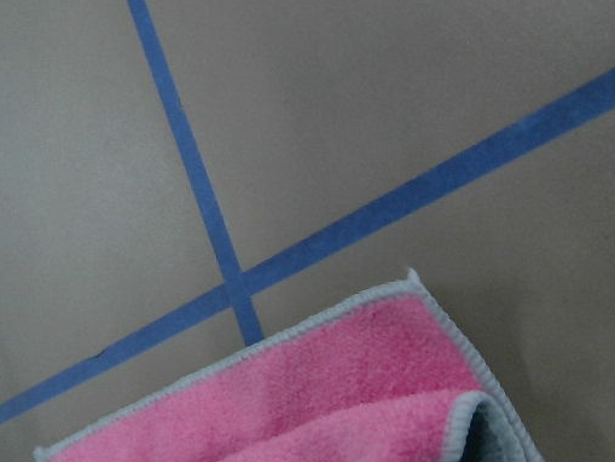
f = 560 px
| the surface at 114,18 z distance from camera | 0.270 metres |
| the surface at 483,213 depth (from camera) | 0.172 metres |
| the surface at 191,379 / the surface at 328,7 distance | 0.160 metres |
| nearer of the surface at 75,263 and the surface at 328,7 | The surface at 328,7 |
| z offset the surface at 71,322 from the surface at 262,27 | 0.068 metres |
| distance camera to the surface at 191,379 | 0.239 metres |
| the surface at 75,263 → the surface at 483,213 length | 0.208 metres |
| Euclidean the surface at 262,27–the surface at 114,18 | 0.093 metres |
